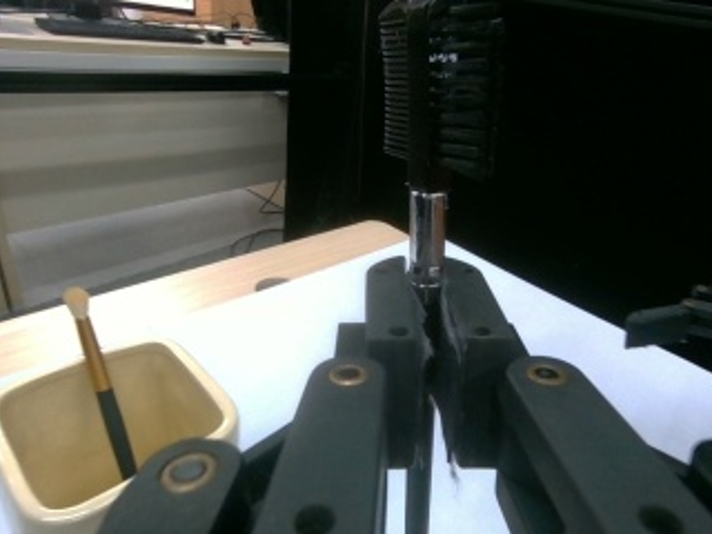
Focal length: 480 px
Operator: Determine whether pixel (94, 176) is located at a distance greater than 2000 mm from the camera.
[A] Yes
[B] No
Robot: [B]
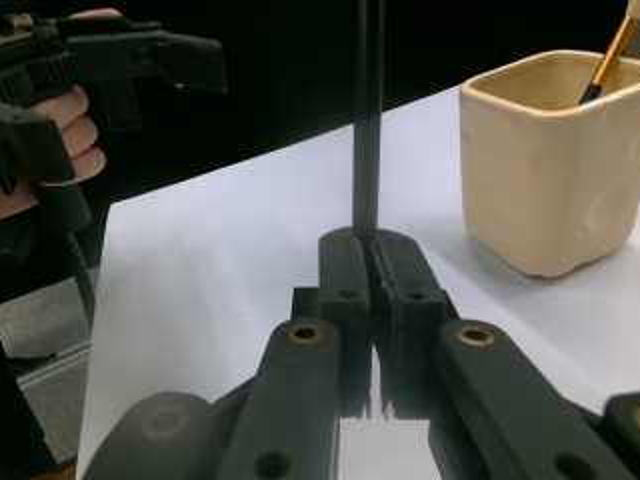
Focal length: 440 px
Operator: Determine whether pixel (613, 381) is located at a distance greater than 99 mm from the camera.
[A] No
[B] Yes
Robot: [B]
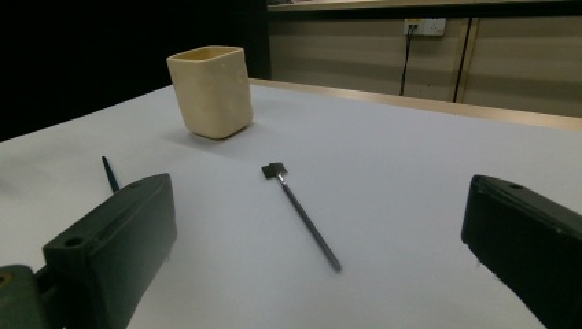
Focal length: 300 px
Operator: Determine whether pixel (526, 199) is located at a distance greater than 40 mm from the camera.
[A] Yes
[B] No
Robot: [A]
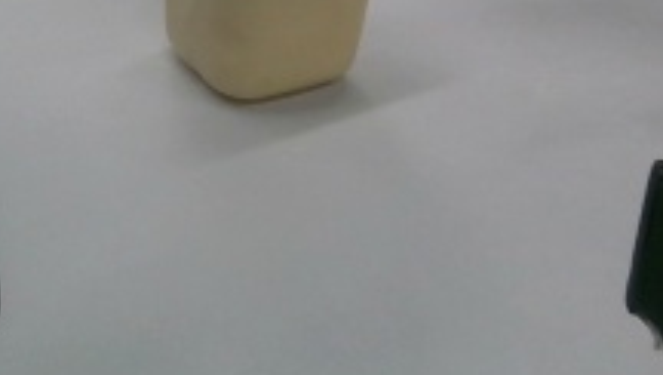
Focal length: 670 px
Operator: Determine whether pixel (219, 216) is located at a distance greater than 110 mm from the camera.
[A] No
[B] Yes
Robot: [B]
